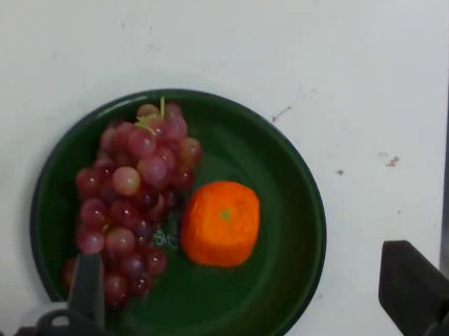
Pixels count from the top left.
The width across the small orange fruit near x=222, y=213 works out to 56 mm.
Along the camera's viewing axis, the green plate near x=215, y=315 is 473 mm out.
